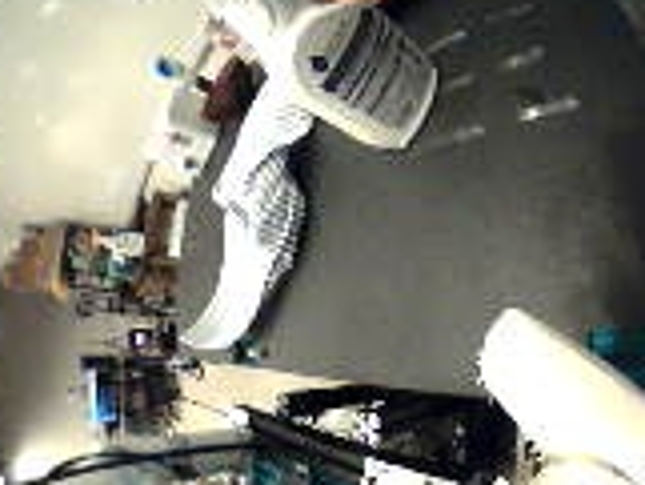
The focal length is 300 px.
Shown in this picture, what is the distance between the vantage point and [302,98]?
249 mm

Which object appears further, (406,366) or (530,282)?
(406,366)

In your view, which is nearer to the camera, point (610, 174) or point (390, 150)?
point (610, 174)

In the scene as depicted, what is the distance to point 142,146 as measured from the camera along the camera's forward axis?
141.7cm

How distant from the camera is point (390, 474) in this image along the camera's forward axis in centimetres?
27.2

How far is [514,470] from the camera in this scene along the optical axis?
49.8 cm

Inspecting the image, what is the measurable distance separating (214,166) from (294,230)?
1.955ft

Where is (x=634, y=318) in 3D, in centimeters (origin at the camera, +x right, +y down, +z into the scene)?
(17.8, 3.3, 11.2)

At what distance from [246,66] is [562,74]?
0.70m

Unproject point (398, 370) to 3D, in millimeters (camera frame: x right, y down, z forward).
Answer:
(64, 109, 238)

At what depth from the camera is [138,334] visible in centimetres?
446.8

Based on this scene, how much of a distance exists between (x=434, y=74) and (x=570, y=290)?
248 millimetres

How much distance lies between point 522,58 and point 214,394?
10.417 ft

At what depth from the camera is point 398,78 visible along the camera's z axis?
25.8 cm

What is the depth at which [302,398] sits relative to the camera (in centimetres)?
58.9

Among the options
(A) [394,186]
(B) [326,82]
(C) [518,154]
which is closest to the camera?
(C) [518,154]

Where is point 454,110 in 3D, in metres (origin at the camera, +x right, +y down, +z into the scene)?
(0.117, -0.130, 0.265)

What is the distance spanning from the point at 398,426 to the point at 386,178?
372mm

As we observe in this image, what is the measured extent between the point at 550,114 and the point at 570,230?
0.322 ft

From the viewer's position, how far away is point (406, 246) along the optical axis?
0.882 feet

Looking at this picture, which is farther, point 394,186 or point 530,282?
point 394,186

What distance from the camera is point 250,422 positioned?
568mm

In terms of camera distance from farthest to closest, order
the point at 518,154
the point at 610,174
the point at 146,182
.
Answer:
1. the point at 146,182
2. the point at 518,154
3. the point at 610,174
